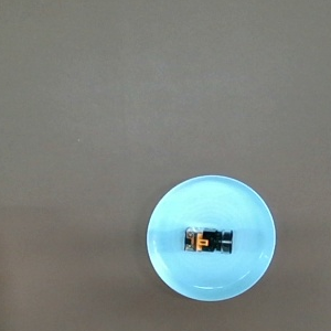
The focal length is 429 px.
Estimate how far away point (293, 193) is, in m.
0.619
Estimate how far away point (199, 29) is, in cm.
58.3
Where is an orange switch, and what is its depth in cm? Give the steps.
Pixel: (210, 240)
Opposite edges: (184, 240), (231, 242)
Span in the image = sqrt((231 - 184)**2 + (242 - 240)**2) = 47 px
True span ~ 6.8 cm
Depth = focal length * true span / span in the image = 429 * 6.8 / 47 = 62.1 cm
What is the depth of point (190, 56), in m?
0.589
